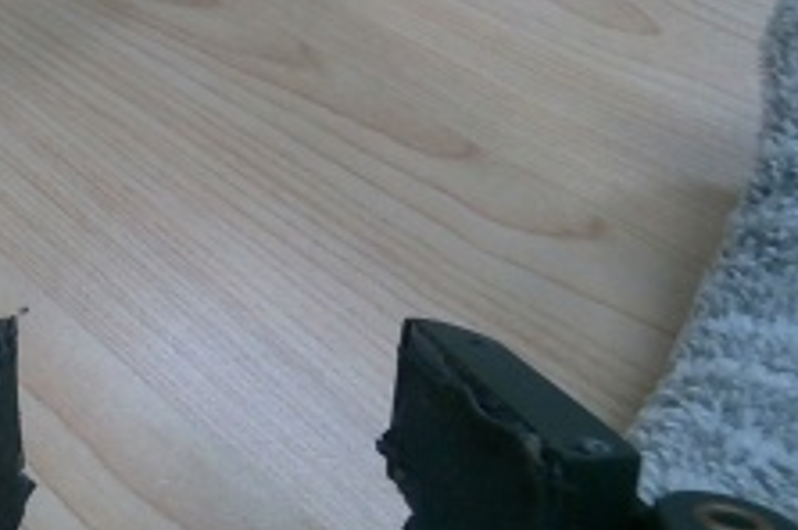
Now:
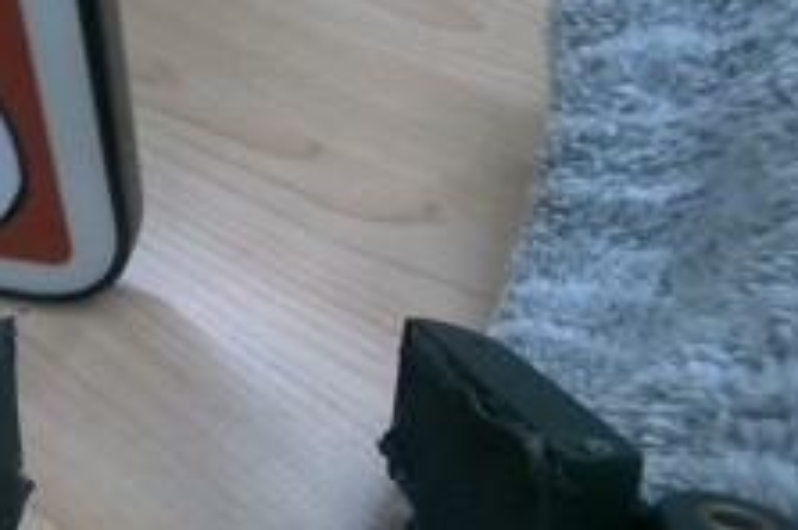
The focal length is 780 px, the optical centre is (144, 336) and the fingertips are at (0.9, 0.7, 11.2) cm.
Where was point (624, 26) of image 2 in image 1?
out of view
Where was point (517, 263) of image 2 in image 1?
[710, 295]
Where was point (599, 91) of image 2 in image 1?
out of view
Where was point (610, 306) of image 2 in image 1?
out of view
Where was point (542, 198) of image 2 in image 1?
[750, 228]
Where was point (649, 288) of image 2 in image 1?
out of view
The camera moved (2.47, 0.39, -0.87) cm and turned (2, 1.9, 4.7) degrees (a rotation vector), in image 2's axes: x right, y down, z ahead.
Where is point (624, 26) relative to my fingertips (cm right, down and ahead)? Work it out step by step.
Same point in image 1: out of view, so can't triangulate
Depth by eye ≈ 14.5 cm
Right of the camera = (x - centre x) * depth / focal length = (624 - 144) * 14.5 / 780 = 8.9 cm
Down from the camera = (y - centre y) * depth / focal length = (26 - 336) * 14.5 / 780 = -5.8 cm
Offset = (right, down, depth) - fingertips = (8.9, -5.8, 14.5) - (0.9, 0.7, 11.2) = (8.0, -6.5, 3.3) cm
If I closed now, would that point be between the fingertips? no
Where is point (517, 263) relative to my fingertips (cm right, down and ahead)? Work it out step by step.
Same point in image 1: (710, 295)
Lens distortion: small
Without the rotation = (710, 295) rotated by (-2, -1.9, -4.7) degrees = (666, 279)
Parallax in x = 666 - 517 = 149 px
Pixels from centre = 666 - 144 = 522 px
Depth = (focal length * move right - pixels from centre * move ahead) / parallax = (780 * 2.47 - 522 * (-0.87)) / 149 = (1926.6 - (-454.14)) / 149 = 2380.74 / 149 = 16.0 cm
Right of the camera = (x - centre x) * depth / focal length = (517 - 144) * 16.0 / 780 = 7.7 cm
Down from the camera = (y - centre y) * depth / focal length = (263 - 336) * 16.0 / 780 = -1.5 cm
Offset = (right, down, depth) - fingertips = (7.7, -1.5, 16.0) - (0.9, 0.7, 11.2) = (6.8, -2.2, 4.8) cm
If I closed now, would that point be between the fingertips? no
